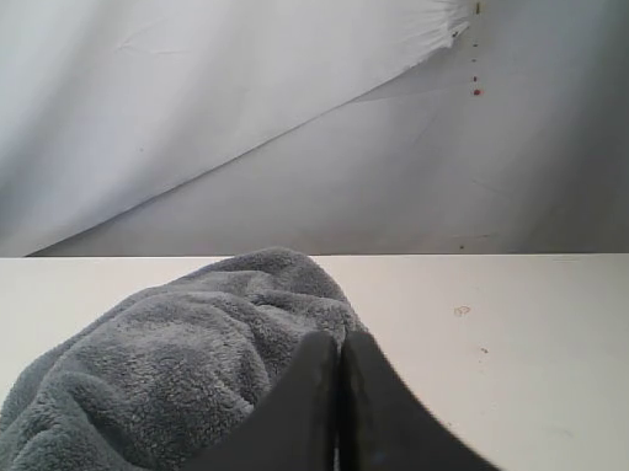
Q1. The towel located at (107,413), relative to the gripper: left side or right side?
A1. left

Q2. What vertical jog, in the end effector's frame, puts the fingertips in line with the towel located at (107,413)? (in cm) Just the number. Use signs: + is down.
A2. 13.9

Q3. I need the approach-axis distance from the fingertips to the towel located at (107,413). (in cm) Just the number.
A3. 18.9

